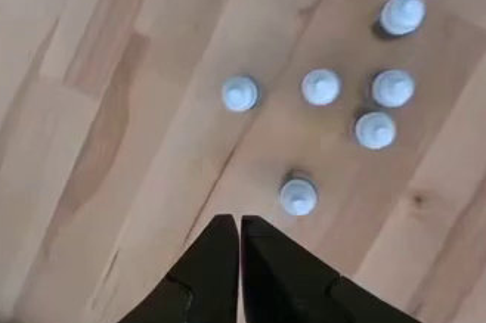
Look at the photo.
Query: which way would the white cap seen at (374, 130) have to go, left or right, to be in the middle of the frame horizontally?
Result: left
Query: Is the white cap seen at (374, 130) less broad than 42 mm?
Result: yes
